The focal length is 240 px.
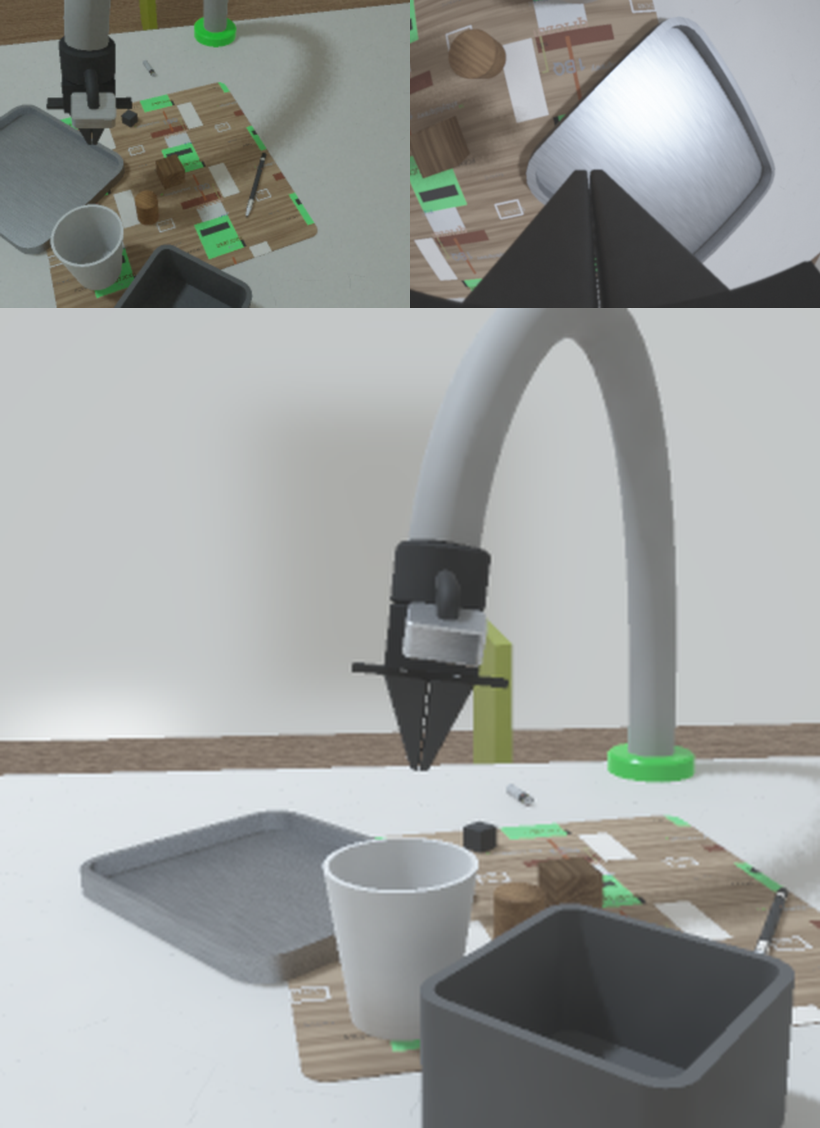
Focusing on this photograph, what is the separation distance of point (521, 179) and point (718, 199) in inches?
8.49

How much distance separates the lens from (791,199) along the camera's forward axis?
0.33 m

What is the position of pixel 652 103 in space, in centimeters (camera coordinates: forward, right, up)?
(20.1, 3.3, 4.3)

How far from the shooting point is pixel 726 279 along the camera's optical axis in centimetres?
33.9

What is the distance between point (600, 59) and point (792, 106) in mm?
275

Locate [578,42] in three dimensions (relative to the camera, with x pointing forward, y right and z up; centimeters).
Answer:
(17.1, -2.7, 8.8)

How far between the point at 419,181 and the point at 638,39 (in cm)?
23.5

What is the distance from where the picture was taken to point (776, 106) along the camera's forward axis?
254mm

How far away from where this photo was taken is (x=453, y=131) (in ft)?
0.49

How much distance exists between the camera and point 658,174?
0.734 ft

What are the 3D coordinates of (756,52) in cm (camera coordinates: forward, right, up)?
(22.3, 16.5, 11.2)

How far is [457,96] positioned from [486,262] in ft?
0.56

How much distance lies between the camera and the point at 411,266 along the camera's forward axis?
0.18 metres

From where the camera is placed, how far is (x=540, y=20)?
15.7 centimetres

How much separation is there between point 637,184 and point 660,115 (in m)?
0.07

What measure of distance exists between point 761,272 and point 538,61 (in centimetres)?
52.5

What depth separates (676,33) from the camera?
0.19m

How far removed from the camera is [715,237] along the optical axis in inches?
10.82
